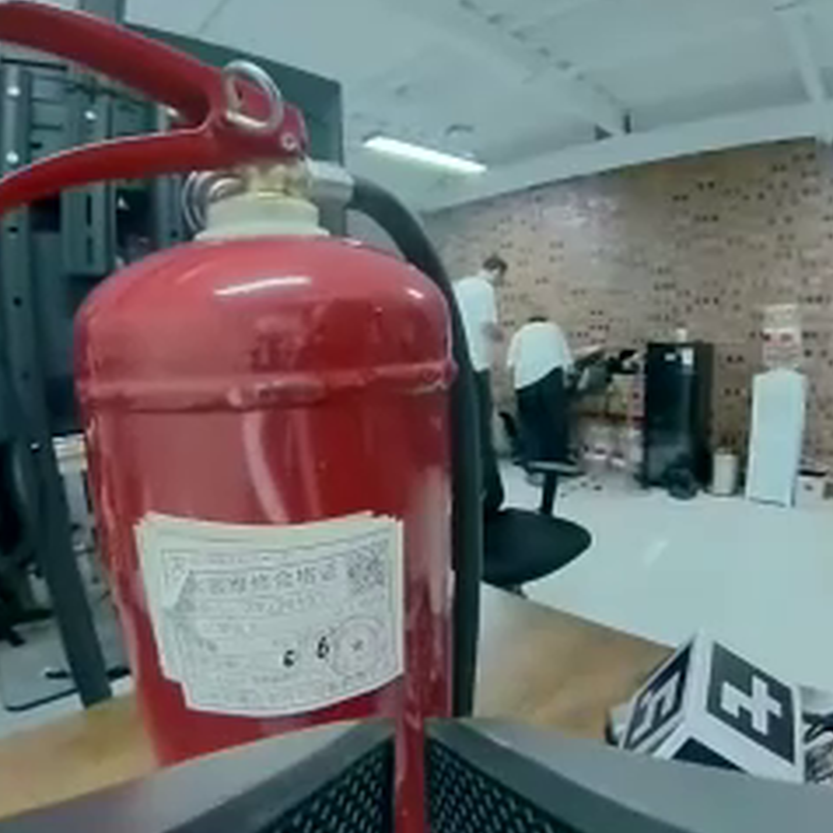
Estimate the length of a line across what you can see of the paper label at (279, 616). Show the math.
Actual span ≈ 7.2 cm
Edge pixels: (148, 616), (400, 616)
Span in the image = 400 - 148 = 252 px
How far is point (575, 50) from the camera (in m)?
2.78
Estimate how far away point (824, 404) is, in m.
2.98
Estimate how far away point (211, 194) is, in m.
0.17
